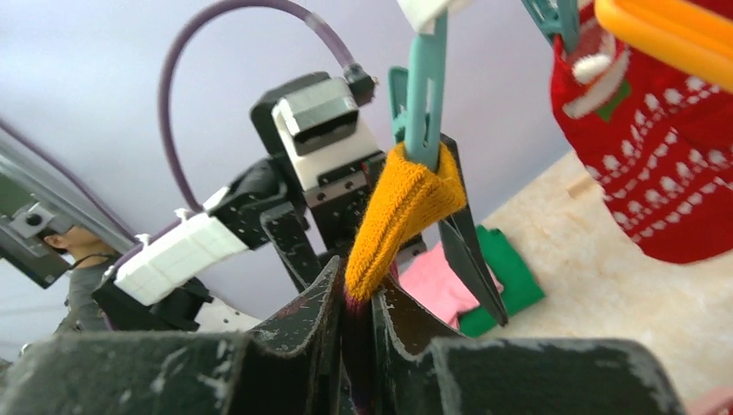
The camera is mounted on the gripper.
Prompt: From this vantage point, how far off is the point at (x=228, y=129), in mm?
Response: Approx. 679 millimeters.

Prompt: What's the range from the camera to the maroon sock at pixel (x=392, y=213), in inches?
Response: Approx. 4.4 inches.

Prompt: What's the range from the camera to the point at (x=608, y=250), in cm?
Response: Approx. 52.9 centimeters.

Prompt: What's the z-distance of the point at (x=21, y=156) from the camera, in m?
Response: Approx. 0.649 meters.

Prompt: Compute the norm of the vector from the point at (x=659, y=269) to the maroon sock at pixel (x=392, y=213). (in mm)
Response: Approx. 509 millimeters.

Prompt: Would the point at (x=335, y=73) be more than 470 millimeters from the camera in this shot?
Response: Yes.

